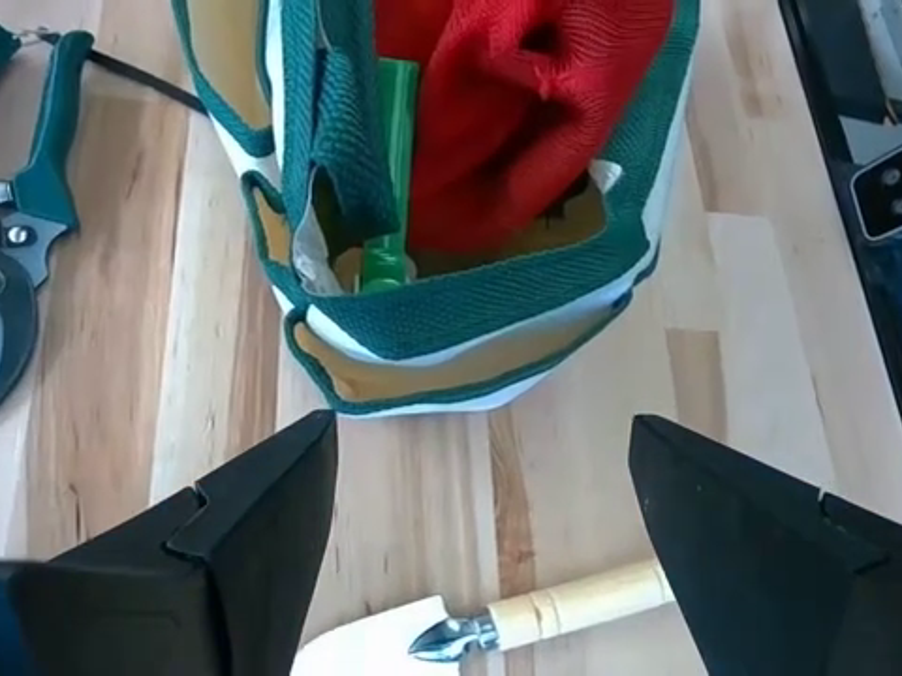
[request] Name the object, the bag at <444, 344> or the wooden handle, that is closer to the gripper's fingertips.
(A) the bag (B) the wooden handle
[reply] (A) the bag
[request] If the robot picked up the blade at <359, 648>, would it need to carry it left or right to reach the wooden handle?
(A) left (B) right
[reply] (B) right
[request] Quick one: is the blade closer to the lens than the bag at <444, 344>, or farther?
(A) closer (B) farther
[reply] (B) farther
